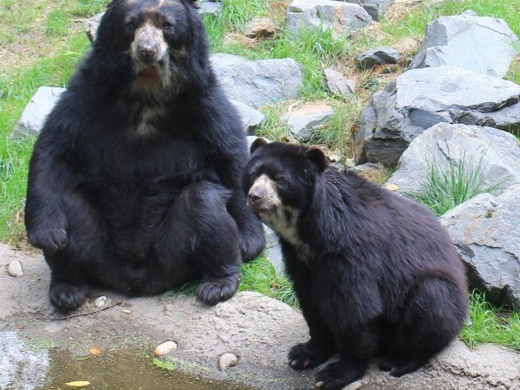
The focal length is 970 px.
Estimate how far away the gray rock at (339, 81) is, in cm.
772.7
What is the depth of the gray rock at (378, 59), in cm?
804.7
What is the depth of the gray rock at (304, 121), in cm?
713.3
